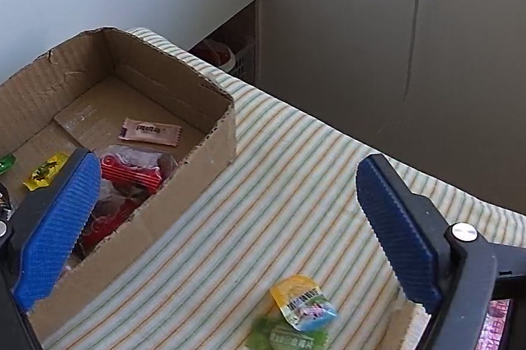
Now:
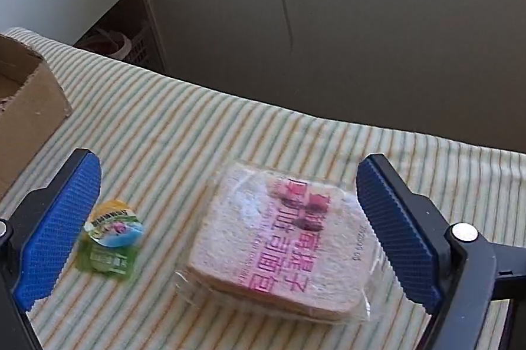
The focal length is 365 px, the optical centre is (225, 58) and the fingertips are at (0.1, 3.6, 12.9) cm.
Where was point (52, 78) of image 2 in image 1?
[233, 122]
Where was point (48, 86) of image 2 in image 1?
[228, 131]
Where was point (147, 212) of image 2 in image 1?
[334, 290]
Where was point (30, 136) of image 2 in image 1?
[194, 187]
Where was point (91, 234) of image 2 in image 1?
[290, 319]
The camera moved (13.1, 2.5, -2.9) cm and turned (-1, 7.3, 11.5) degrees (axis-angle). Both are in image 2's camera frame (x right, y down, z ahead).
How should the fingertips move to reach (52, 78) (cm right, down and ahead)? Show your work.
Match in image 1: (233, 122)
Lens distortion: too large to triangulate
Depth ≈ 28.8 cm
Right of the camera ≈ -14.9 cm
Down from the camera ≈ 1.8 cm
Offset = (right, down, depth) − fingertips = (-14.9, 1.8, 28.8) − (0.1, 3.6, 12.9) = (-15.0, -1.8, 15.9) cm
Would the fingertips close on that exact spot? no
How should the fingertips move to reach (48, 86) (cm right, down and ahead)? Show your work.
Match in image 1: (228, 131)
Lens distortion: too large to triangulate
Depth ≈ 28.3 cm
Right of the camera ≈ -15.1 cm
Down from the camera ≈ 2.4 cm
Offset = (right, down, depth) − fingertips = (-15.1, 2.4, 28.3) − (0.1, 3.6, 12.9) = (-15.2, -1.2, 15.4) cm
Would the fingertips close on that exact spot? no
